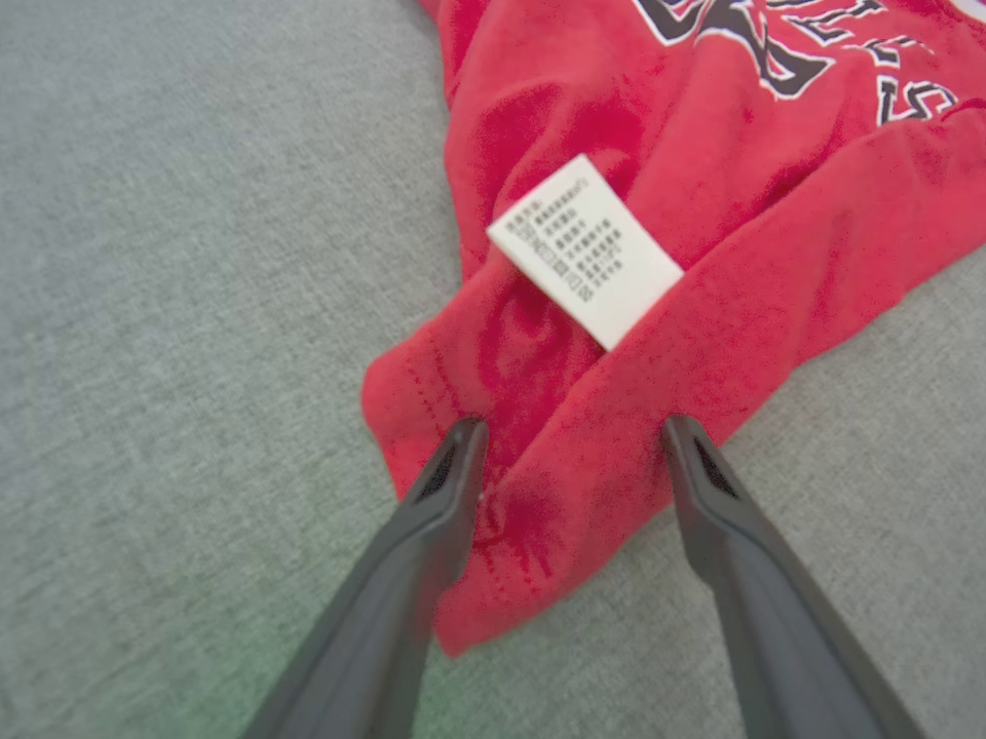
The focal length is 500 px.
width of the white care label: 0.032 m
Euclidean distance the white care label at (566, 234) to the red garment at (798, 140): 0.099 m
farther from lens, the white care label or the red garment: the red garment
